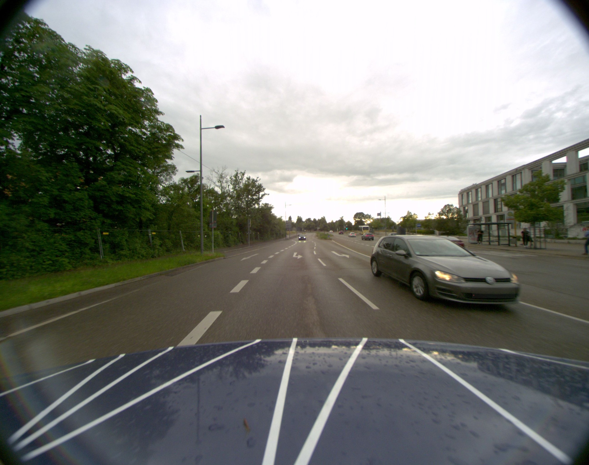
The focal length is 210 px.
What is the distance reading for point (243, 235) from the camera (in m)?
33.1

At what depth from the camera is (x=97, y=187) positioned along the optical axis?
10757 mm

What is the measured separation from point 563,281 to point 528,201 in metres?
14.5

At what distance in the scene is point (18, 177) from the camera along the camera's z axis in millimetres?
8318

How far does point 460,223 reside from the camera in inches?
1723

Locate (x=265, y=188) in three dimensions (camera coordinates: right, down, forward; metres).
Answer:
(-5.75, -8.80, 39.54)

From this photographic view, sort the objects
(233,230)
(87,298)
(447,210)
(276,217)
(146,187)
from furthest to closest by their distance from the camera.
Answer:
(276,217)
(447,210)
(233,230)
(146,187)
(87,298)

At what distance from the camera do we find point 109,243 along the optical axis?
12284mm

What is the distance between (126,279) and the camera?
792cm

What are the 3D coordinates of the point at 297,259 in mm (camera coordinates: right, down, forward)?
(140, 1633, 13692)

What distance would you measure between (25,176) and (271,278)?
10.7 meters

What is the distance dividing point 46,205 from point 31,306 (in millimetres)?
6218

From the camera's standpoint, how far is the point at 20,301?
525 cm

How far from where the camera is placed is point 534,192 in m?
18.1

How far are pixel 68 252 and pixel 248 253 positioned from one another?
38.6 feet

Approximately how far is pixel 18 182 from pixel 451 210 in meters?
55.9

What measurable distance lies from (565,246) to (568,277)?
1803 cm

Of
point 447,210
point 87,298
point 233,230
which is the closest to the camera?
point 87,298

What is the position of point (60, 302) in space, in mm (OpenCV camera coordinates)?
(-6232, 1791, 5484)

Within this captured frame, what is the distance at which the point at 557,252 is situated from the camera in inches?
621

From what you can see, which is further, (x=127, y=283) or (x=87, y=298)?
(x=127, y=283)

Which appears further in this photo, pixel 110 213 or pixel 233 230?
pixel 233 230

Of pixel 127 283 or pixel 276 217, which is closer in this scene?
pixel 127 283
